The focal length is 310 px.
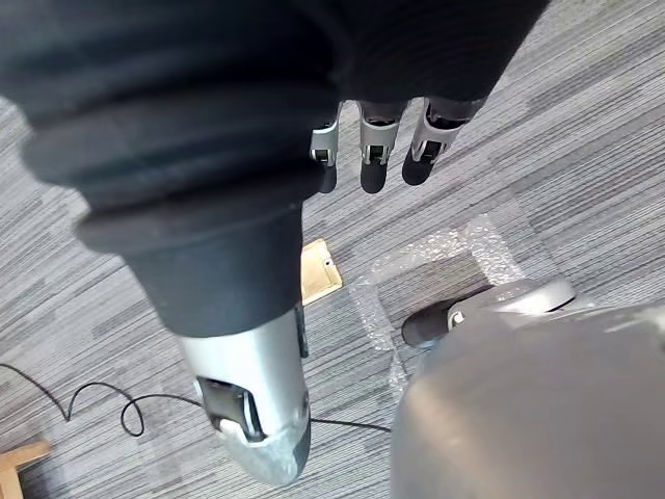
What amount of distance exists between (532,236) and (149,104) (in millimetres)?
619

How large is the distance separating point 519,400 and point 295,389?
0.061 meters

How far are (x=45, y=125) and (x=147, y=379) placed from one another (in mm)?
850

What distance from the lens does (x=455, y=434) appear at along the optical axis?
3.40 inches

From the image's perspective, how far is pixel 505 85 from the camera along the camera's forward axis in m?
0.563

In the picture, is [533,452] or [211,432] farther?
[211,432]

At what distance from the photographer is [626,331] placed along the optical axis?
0.319 ft

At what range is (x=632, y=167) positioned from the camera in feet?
1.648

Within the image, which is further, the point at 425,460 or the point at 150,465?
the point at 150,465

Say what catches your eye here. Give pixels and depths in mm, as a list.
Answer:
- brass floor plate (317, 270): 649 mm

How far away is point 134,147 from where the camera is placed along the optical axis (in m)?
0.044

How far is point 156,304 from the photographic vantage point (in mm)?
65

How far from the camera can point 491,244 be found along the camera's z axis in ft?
1.794

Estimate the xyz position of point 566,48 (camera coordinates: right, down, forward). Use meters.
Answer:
(0.425, -0.372, 0.542)

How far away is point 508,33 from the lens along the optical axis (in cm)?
6.2

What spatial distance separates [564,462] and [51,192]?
124.8cm

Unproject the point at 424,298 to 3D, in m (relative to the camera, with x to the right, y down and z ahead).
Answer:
(0.183, 0.069, 0.572)

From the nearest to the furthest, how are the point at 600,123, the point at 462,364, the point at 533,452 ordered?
the point at 533,452, the point at 462,364, the point at 600,123
